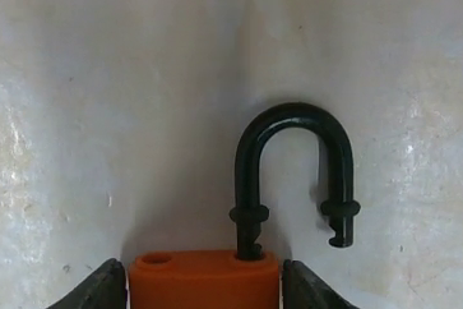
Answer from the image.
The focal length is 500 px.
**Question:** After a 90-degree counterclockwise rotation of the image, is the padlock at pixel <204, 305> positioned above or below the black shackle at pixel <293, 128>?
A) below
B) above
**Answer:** A) below

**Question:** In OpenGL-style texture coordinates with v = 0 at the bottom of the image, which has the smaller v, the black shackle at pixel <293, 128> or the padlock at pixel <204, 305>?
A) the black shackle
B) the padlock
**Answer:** B) the padlock

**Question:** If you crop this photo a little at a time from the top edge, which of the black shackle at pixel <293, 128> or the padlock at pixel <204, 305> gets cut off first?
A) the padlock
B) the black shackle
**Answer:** B) the black shackle

